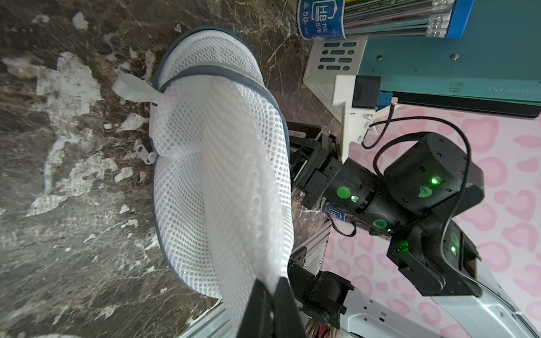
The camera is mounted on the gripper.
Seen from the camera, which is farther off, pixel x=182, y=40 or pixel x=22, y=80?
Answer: Pixel x=182, y=40.
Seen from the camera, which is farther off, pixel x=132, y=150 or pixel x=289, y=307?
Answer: Pixel x=132, y=150.
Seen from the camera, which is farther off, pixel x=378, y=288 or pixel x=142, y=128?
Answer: Pixel x=378, y=288.
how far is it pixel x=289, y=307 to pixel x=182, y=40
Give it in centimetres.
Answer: 19.7 cm.
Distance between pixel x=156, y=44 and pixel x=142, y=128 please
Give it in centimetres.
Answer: 6.7 cm.
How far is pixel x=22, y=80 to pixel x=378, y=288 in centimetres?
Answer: 87.0 cm.
